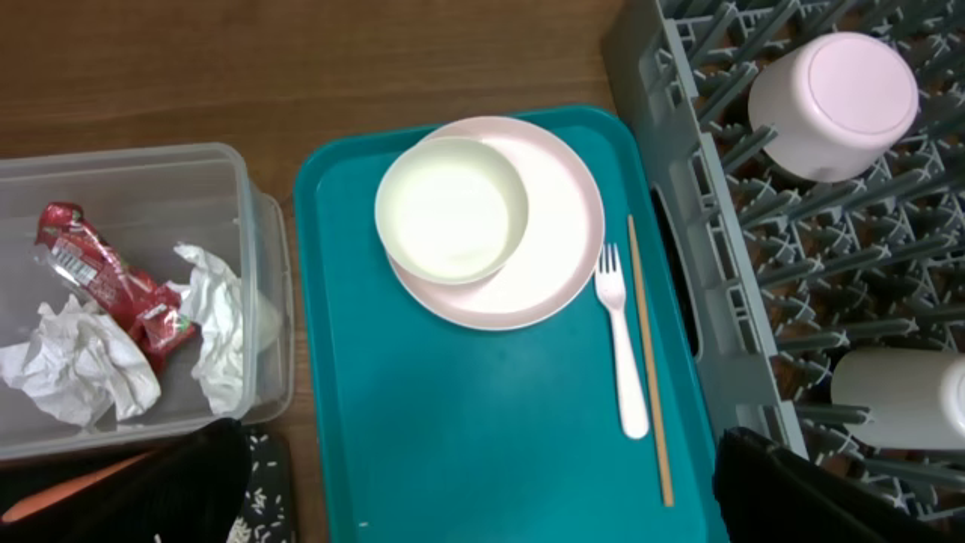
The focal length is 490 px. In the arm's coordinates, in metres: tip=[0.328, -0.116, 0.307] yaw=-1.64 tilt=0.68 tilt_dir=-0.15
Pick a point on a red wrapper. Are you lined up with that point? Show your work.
Red wrapper: pixel (142, 303)
Going straight down, the gripper lands at: (456, 400)
Gap right in the image ≈ -0.236 m
Gap up in the image ≈ 0.069 m
Image right, in the arm's axes = (cos(yaw), sin(yaw)) = (cos(-1.64), sin(-1.64)) = (-0.069, -0.998)
Image up, in the arm's axes = (-sin(yaw), cos(yaw)) = (0.998, -0.069)
Move = gap right × image right + gap up × image up = -0.236 × (-0.069, -0.998) + 0.069 × (0.998, -0.069) = (0.085, 0.231) m
Target = tip + move = (0.328, -0.116) + (0.085, 0.231) = (0.413, 0.115) m
Length of the move = √(0.085² + 0.231²) = 0.246 m
Lined up (within 0.02 m)? 0.246 ≥ 0.02, so no
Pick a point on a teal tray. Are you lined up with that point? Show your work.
Teal tray: pixel (477, 450)
Going straight down, the gripper lands at: (456, 400)
Gap right in the image ≈ 0.017 m
Gap up in the image ≈ -0.038 m
Image right, in the arm's axes = (cos(yaw), sin(yaw)) = (cos(-1.64), sin(-1.64)) = (-0.069, -0.998)
Image up, in the arm's axes = (-sin(yaw), cos(yaw)) = (0.998, -0.069)
Move = gap right × image right + gap up × image up = 0.017 × (-0.069, -0.998) + (-0.038) × (0.998, -0.069) = (-0.039, -0.014) m
Target = tip + move = (0.328, -0.116) + (-0.039, -0.014) = (0.289, -0.130) m
Length of the move = √((-0.039)² + (-0.014)²) = 0.041 m
Lined up (within 0.02 m)? 0.041 ≥ 0.02, so no
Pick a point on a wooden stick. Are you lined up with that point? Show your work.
Wooden stick: pixel (635, 249)
Going straight down, the gripper lands at: (456, 400)
Gap right in the image ≈ 0.153 m
Gap up in the image ≈ 0.128 m
Image right, in the arm's axes = (cos(yaw), sin(yaw)) = (cos(-1.64), sin(-1.64)) = (-0.069, -0.998)
Image up, in the arm's axes = (-sin(yaw), cos(yaw)) = (0.998, -0.069)
Move = gap right × image right + gap up × image up = 0.153 × (-0.069, -0.998) + 0.128 × (0.998, -0.069) = (0.117, -0.162) m
Target = tip + move = (0.328, -0.116) + (0.117, -0.162) = (0.445, -0.278) m
Length of the move = √(0.117² + (-0.162)²) = 0.200 m
Lined up (within 0.02 m)? 0.200 ≥ 0.02, so no
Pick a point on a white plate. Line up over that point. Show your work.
White plate: pixel (510, 300)
Going straight down, the gripper lands at: (456, 400)
Gap right in the image ≈ 0.042 m
Gap up in the image ≈ 0.081 m
Image right, in the arm's axes = (cos(yaw), sin(yaw)) = (cos(-1.64), sin(-1.64)) = (-0.069, -0.998)
Image up, in the arm's axes = (-sin(yaw), cos(yaw)) = (0.998, -0.069)
Move = gap right × image right + gap up × image up = 0.042 × (-0.069, -0.998) + 0.081 × (0.998, -0.069) = (0.078, -0.048) m
Target = tip + move = (0.328, -0.116) + (0.078, -0.048) = (0.406, -0.164) m
Length of the move = √(0.078² + (-0.048)²) = 0.092 m
Lined up before the move (within 0.02 m)? 0.092 ≥ 0.02, so no
